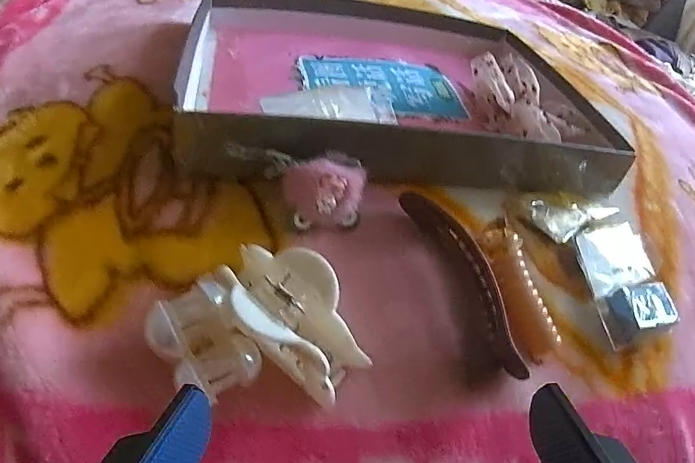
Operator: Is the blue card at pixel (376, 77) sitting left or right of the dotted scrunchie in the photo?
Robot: Left
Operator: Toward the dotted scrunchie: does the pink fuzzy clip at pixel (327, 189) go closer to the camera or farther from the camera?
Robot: Farther
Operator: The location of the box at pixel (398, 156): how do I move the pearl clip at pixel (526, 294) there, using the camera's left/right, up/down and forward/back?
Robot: Left: 6.3 cm, up: 7.4 cm, forward: 2.0 cm
